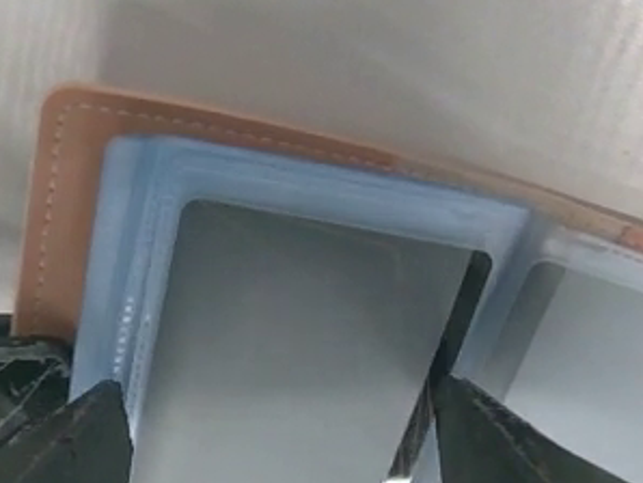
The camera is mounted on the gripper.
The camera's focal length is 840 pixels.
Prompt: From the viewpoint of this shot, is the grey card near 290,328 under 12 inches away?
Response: Yes

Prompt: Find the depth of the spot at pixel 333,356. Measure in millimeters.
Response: 152 millimeters

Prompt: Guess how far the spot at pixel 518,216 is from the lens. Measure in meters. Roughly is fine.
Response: 0.15 meters

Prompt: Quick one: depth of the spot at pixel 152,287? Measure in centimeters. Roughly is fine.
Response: 14 centimeters

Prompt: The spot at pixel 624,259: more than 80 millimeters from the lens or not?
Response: Yes

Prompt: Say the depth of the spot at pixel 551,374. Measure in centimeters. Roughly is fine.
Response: 16 centimeters

